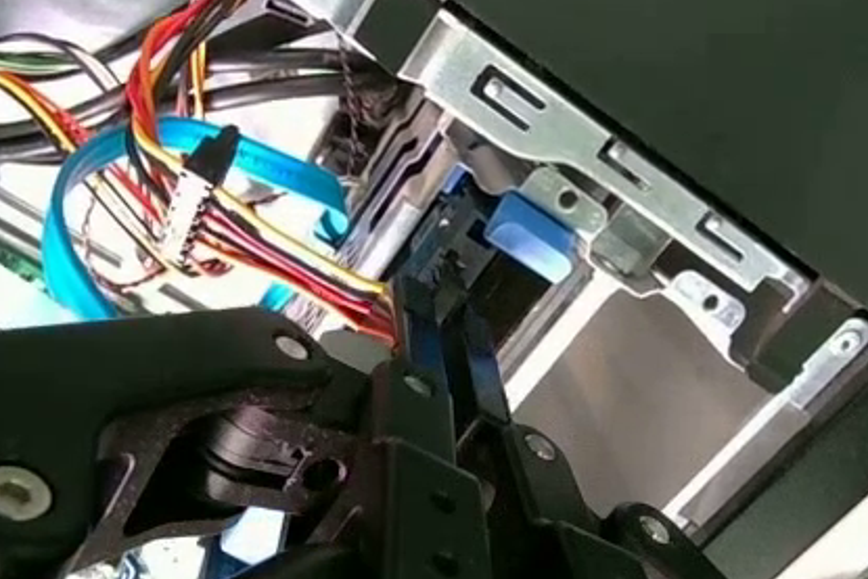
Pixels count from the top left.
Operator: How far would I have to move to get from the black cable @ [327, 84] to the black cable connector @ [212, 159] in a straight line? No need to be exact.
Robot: 9 cm
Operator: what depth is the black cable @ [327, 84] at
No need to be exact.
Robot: 22 cm
